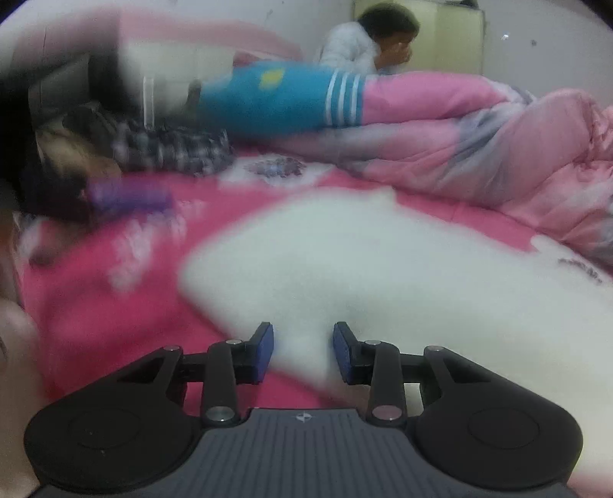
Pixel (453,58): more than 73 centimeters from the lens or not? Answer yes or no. Yes.
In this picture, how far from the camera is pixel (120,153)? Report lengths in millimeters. 446 millimeters.
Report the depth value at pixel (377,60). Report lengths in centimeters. 79.9 centimeters.
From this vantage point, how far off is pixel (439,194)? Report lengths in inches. 17.4 inches.
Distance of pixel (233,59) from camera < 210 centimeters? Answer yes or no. Yes.
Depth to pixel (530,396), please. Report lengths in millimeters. 51 millimeters.
